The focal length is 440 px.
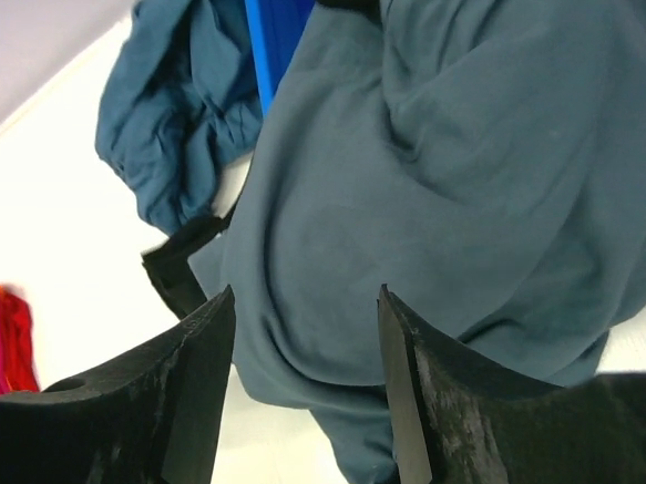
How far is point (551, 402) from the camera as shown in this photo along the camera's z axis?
4.1cm

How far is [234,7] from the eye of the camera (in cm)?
35.5

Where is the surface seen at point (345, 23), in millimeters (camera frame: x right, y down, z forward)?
(14, -136, 271)

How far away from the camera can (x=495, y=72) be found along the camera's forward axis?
0.633 ft

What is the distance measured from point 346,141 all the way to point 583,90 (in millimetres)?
112

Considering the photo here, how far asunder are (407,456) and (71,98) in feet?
2.057

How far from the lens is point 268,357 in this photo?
23.4cm

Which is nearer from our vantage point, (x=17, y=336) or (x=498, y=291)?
(x=498, y=291)

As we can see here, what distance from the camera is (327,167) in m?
0.233

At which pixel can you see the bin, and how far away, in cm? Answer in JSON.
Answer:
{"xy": [276, 22], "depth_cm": 31.5}

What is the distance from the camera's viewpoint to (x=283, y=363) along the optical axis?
0.775 ft

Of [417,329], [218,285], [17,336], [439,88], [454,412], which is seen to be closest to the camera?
[454,412]

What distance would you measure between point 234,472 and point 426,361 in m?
0.416

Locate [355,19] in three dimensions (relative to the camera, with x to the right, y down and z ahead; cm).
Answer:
(2.0, -13.8, 26.9)

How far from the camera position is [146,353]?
9.3cm

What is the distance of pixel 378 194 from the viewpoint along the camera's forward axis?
0.714ft

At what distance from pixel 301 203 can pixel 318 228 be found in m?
0.017

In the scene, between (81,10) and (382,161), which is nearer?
(382,161)

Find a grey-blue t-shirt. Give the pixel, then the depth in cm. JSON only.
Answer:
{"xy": [464, 144], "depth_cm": 20.3}
